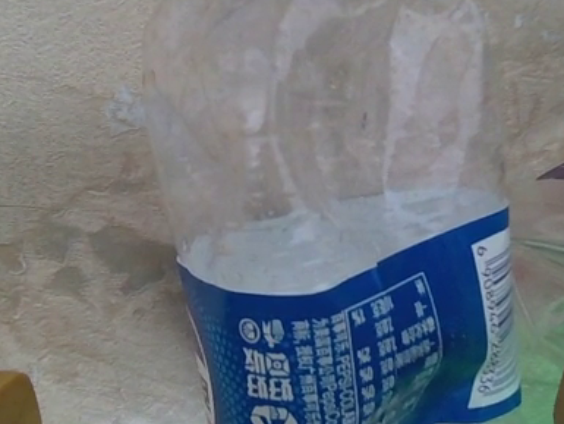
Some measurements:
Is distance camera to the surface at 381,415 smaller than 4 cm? no
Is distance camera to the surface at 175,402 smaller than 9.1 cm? no
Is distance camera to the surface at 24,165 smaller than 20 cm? yes
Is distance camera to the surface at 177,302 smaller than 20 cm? yes
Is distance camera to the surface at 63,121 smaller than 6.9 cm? no
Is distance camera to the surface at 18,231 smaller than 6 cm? no
